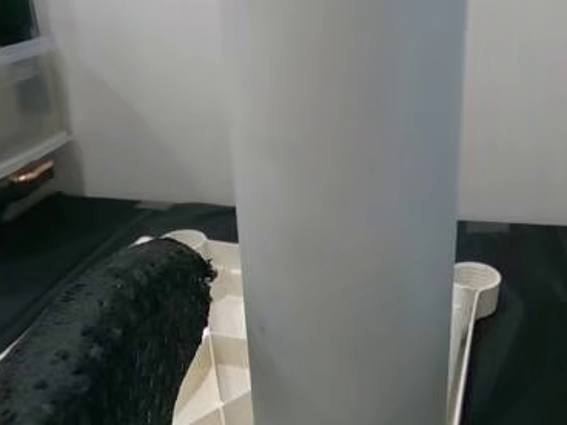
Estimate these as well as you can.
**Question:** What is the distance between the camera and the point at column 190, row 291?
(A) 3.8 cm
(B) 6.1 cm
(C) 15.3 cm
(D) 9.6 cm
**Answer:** (D)

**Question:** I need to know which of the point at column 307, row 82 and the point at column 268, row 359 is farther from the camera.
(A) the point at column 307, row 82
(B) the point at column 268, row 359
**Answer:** (B)

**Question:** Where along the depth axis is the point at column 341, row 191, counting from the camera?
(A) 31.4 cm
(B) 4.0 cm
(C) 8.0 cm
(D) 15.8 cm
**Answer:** (C)

